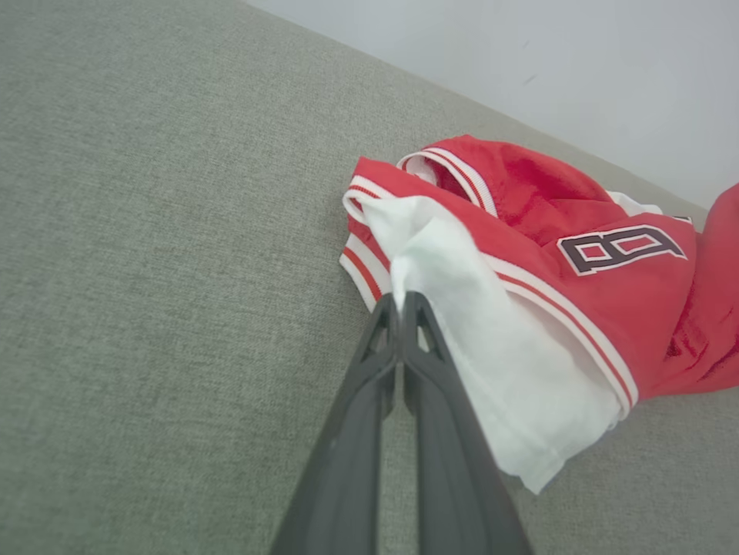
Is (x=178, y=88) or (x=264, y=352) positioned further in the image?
(x=178, y=88)

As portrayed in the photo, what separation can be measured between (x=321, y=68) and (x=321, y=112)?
0.209 feet

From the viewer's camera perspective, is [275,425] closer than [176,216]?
Yes

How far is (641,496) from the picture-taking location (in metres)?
0.17

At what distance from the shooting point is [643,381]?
6.19 inches

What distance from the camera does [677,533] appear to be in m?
0.16

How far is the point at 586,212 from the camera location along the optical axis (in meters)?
0.23

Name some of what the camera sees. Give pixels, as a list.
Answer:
- white sleeve [456,309]

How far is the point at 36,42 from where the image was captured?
0.659 feet

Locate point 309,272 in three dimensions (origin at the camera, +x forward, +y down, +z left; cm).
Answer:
(17.0, -0.2, 2.6)

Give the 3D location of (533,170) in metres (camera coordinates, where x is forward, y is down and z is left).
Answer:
(0.224, -0.066, -0.102)

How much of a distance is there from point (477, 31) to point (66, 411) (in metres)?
0.56

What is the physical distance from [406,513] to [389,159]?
190 mm

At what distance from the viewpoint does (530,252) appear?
18.0 centimetres

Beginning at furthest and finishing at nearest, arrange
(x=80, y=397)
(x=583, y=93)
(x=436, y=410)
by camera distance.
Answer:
(x=583, y=93), (x=80, y=397), (x=436, y=410)

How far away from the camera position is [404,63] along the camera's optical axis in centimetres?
50.3

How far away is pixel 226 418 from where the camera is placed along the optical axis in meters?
0.13

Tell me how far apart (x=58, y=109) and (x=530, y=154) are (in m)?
0.25
